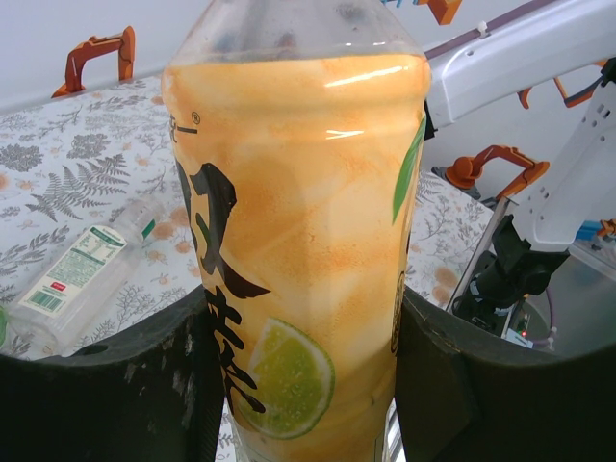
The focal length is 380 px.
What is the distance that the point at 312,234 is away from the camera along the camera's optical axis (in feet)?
0.242

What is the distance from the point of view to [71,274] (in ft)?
1.216

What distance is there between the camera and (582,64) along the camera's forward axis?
0.299 metres

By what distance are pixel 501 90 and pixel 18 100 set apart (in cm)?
72.0

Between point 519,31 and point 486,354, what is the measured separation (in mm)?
308

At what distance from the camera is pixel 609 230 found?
727 mm

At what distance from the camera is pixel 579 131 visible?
387 mm

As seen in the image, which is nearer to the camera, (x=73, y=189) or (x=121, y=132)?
(x=73, y=189)

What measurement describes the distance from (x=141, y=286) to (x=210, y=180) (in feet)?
1.384

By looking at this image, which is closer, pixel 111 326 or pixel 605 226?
pixel 111 326

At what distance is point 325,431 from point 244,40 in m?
0.094

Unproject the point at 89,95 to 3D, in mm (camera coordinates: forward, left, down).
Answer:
(665, 384, -242)

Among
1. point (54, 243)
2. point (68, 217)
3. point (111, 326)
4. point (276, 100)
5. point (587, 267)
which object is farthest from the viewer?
point (587, 267)

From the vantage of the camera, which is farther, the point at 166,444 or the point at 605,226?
the point at 605,226

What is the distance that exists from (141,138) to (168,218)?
0.187 metres

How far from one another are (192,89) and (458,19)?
0.796m

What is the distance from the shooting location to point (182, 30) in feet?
2.672

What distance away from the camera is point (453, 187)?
0.782 m

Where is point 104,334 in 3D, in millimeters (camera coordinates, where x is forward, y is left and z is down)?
(401, 215, 110)

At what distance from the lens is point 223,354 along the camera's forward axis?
0.328ft

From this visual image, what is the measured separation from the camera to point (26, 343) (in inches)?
14.77

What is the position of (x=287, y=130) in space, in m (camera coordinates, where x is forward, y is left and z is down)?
(0.065, 0.003, -0.018)

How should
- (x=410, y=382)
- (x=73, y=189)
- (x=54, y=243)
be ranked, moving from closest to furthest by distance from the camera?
(x=410, y=382), (x=54, y=243), (x=73, y=189)
